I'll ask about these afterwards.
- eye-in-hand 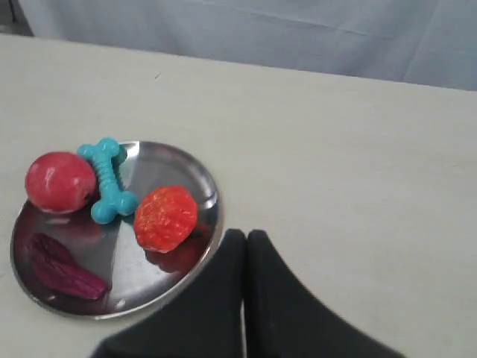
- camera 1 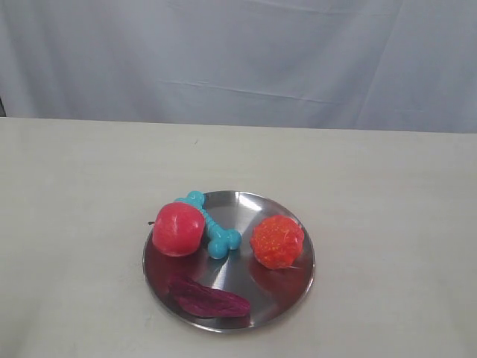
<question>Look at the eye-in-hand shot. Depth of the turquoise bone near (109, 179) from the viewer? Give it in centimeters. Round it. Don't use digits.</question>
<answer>Fifty centimetres</answer>
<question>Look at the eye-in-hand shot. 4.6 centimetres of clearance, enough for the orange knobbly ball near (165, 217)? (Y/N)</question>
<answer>N</answer>
